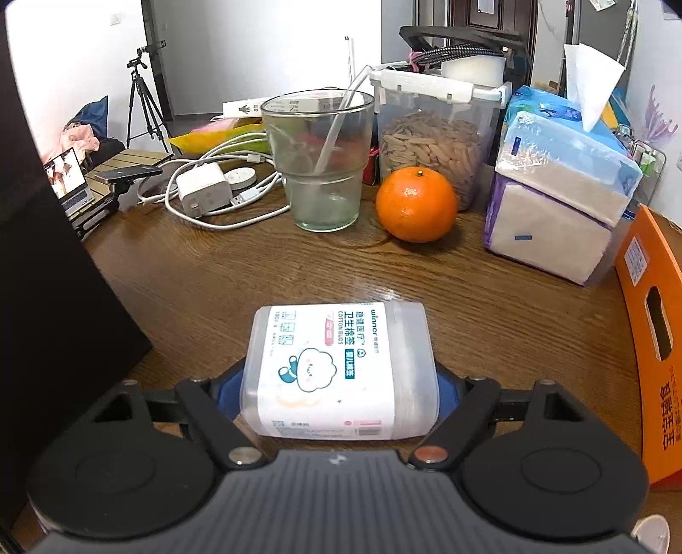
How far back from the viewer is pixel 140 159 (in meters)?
1.174

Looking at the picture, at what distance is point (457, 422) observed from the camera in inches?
2.82

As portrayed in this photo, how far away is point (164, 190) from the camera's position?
0.342 meters

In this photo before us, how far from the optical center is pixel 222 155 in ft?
1.161

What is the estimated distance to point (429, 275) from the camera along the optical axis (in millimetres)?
226

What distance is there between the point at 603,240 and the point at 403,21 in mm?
2962

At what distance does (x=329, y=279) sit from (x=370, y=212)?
0.301ft

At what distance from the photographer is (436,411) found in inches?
4.41

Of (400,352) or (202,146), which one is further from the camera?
(202,146)

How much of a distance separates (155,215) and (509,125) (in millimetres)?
348

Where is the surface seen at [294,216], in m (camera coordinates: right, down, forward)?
(-0.039, -0.059, 0.271)

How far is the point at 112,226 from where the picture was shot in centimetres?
30.5

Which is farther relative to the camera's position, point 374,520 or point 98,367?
point 98,367

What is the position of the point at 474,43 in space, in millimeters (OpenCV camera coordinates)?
(113, -201, 192)

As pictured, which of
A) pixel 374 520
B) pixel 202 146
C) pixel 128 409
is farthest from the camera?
pixel 202 146

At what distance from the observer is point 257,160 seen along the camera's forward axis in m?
0.364

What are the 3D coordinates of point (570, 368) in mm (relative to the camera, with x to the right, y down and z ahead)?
(151, 55, 163)

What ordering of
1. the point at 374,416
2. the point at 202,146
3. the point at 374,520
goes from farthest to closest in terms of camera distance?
1. the point at 202,146
2. the point at 374,416
3. the point at 374,520

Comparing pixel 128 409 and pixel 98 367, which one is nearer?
pixel 128 409

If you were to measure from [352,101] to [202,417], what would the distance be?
0.805ft

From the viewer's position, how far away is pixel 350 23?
1.816 m

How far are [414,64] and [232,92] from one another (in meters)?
3.295

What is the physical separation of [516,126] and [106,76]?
243.7 cm
